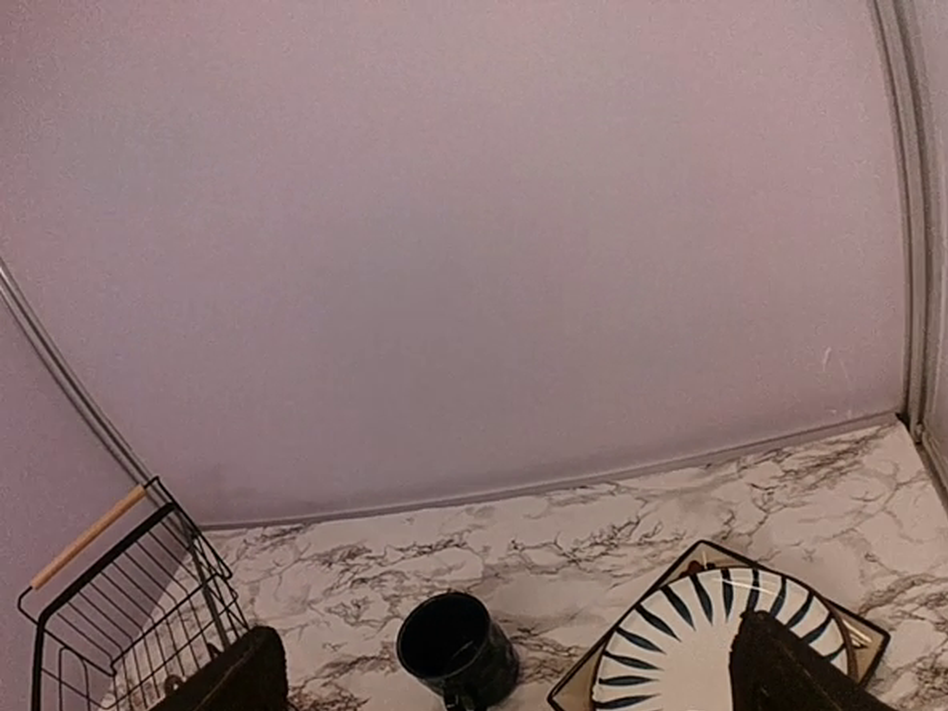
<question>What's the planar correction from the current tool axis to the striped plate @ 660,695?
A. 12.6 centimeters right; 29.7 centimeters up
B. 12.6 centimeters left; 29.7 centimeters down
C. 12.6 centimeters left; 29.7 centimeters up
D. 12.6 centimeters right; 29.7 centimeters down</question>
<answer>D. 12.6 centimeters right; 29.7 centimeters down</answer>
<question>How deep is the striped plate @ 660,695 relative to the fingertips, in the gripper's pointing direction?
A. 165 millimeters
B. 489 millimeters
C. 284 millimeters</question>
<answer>A. 165 millimeters</answer>
